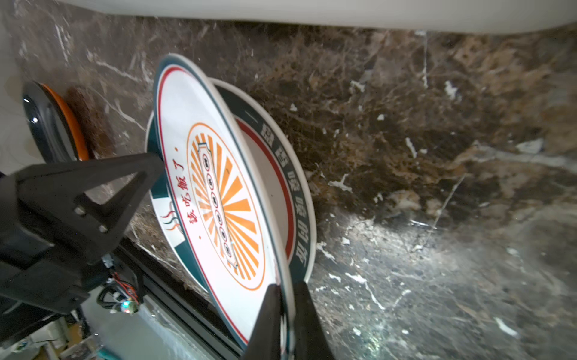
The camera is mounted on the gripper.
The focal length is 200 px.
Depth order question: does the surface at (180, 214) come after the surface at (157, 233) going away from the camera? no
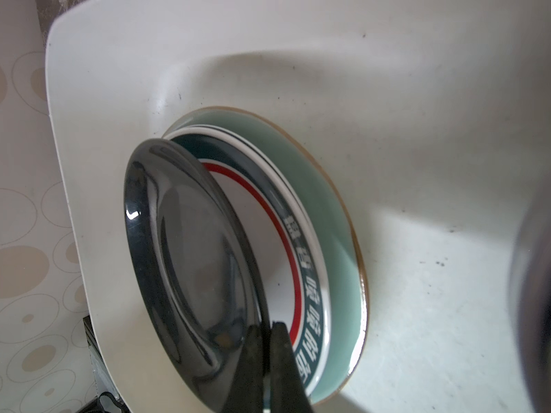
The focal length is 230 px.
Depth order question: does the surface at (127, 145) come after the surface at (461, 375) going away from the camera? yes
